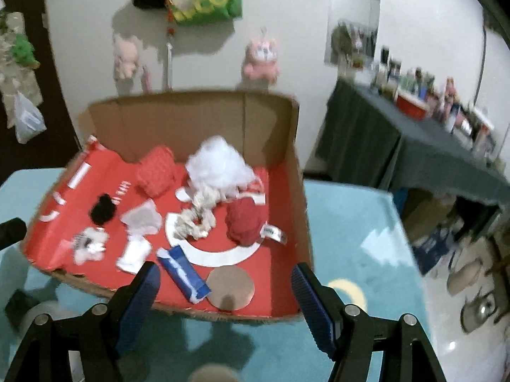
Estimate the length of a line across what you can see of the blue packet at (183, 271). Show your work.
Physical size ~ 2.6 cm
Opposite edges: (172, 279), (192, 266)
Size in pixels = sqrt((192 - 172)**2 + (279 - 266)**2) = 24 px
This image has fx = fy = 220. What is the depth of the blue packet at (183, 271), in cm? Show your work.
Depth = focal length * physical size / size in pixels = 220 * 2.6 / 24 = 23.8 cm
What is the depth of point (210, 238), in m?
0.276
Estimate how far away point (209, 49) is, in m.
0.922
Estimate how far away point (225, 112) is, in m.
0.304
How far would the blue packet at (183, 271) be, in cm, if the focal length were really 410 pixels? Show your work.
Depth = focal length * physical size / size in pixels = 410 * 2.6 / 24 = 44.4 cm
